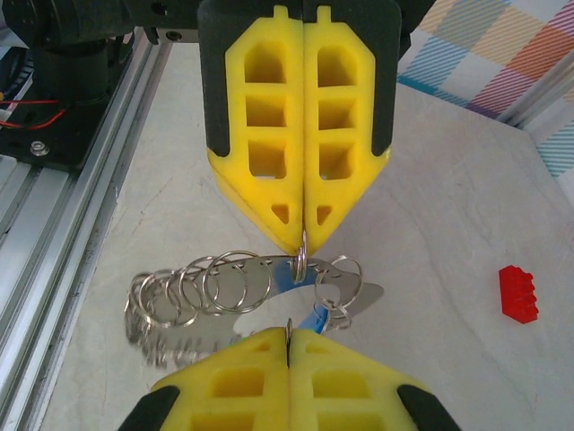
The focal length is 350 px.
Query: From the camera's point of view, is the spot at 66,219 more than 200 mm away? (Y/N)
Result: Y
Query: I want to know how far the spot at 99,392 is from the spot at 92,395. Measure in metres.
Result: 0.004 m
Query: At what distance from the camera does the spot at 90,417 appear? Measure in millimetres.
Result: 228 mm
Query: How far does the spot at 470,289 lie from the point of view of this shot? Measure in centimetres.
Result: 42.0 cm
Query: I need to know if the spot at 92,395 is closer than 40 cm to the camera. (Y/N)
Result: Y
